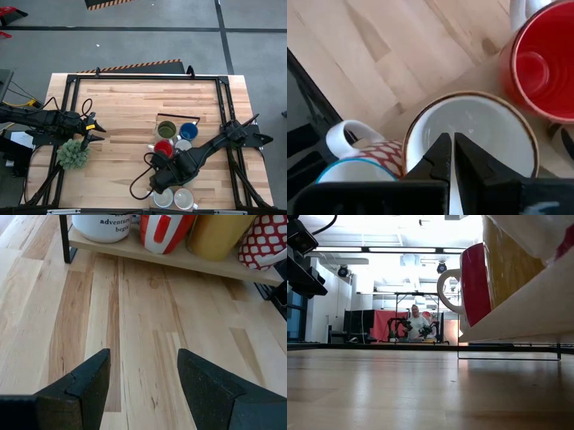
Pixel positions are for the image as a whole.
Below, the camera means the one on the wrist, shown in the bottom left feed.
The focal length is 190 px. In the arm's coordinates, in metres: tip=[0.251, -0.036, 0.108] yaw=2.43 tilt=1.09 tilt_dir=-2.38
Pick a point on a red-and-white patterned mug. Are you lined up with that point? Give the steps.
Red-and-white patterned mug: pixel (268, 242)
Where the gripper would land if lowered vertically: (118, 420)
Error right in the image ≈ 0.228 m
Error up in the image ≈ 0.256 m
Image right, in the arm's axes = (cos(yaw), sin(yaw)) = (cos(2.43), sin(2.43)) = (-0.757, 0.653)
Image up, in the arm's axes = (-sin(yaw), cos(yaw)) = (-0.653, -0.757)
Move = error right × image right + error up × image up = 0.228 × (-0.757, 0.653) + 0.256 × (-0.653, -0.757) = (-0.340, -0.045) m
New position = tip + move = (0.251, -0.036) + (-0.340, -0.045) = (-0.089, -0.081) m
Distance to move = √((-0.340)² + (-0.045)²) = 0.343 m
Lined up (within 0.02 m)? 0.343 ≥ 0.02, so no
